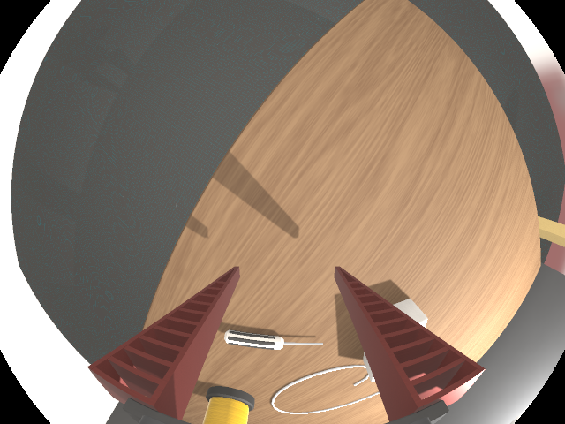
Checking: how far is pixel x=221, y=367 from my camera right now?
Its depth is about 21.8 cm.
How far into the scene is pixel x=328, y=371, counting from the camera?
21.1 cm or so.
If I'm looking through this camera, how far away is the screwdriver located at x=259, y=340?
Looks like 18.5 cm.
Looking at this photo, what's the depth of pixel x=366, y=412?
26.6 cm or so.
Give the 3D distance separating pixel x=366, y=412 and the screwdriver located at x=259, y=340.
About 42.9 cm apart.
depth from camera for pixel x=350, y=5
67.0 cm.
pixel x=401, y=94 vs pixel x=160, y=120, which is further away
Probably pixel x=160, y=120.
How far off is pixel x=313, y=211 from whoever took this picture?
Around 17.0 cm.
